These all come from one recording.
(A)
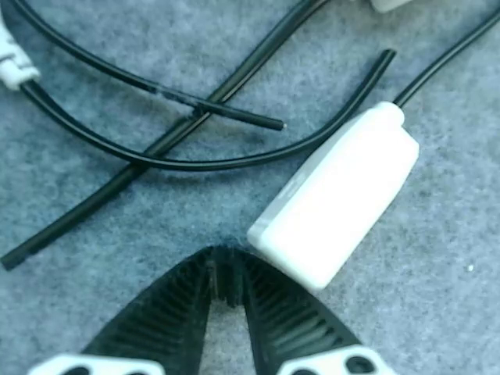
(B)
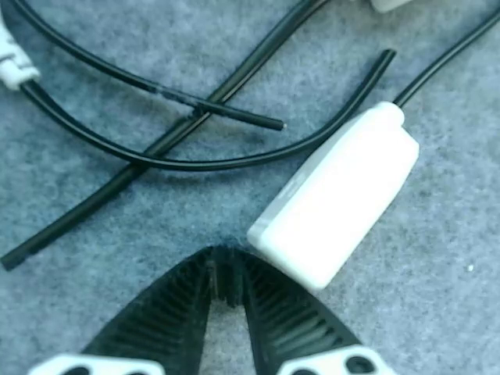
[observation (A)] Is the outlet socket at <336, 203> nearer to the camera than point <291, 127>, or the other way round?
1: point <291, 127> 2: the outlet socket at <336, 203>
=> 2
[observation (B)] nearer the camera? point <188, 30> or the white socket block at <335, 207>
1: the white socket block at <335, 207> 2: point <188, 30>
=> 1
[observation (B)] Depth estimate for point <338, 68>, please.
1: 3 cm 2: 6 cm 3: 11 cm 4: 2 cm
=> 3
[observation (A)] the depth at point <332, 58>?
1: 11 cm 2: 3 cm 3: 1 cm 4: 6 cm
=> 1
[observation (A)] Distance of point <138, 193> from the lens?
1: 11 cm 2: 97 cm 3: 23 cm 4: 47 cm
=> 1
